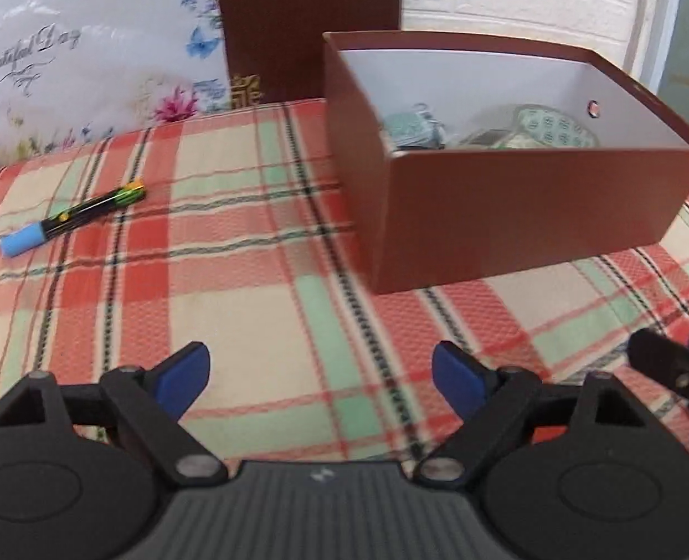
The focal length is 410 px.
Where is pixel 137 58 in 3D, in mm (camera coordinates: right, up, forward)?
(-219, 234, 356)

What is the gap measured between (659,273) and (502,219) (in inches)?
7.23

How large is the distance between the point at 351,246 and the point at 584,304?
167mm

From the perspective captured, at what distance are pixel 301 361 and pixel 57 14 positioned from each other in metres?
0.424

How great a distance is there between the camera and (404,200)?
0.197 meters

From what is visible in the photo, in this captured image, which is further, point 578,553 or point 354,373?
point 354,373

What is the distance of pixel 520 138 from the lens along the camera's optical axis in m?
0.291

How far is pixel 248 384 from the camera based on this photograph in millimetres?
206

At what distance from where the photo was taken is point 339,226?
11.53 inches

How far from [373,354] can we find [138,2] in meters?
0.403

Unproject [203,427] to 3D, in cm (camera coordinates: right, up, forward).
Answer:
(-6.8, -7.4, 18.7)

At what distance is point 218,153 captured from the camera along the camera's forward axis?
0.354 meters

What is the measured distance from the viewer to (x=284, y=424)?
19.3cm

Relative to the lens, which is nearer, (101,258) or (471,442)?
(471,442)

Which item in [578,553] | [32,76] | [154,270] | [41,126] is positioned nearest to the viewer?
[578,553]

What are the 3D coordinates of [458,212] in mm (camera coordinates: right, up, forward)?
(60, 35, 210)

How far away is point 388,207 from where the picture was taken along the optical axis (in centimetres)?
20.1

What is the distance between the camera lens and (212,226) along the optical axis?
0.290m

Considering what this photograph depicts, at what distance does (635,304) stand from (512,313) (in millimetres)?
106

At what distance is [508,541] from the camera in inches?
1.79

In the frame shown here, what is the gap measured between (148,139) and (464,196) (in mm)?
328

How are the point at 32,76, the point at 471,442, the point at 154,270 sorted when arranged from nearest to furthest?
the point at 471,442 → the point at 154,270 → the point at 32,76

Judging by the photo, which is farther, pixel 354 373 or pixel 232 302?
pixel 232 302
